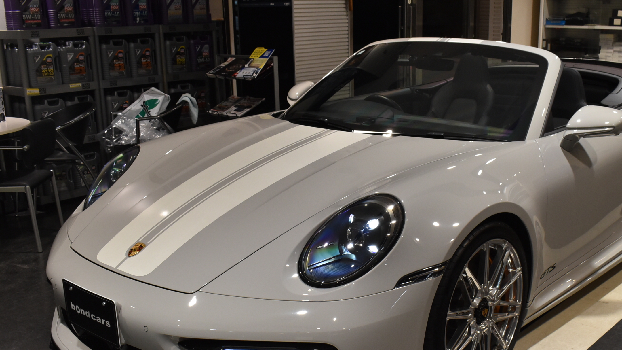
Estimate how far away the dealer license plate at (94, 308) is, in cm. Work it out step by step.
Edge pixels: (63, 279), (119, 346)
Real size ≈ 28.5 cm
Size in the image = √((119 - 63)² + (346 - 279)²) = 87 px
Focal length ≈ 700 px
Depth = focal length · real size / size in the image = 700 · 28.5 / 87 = 229.3 cm
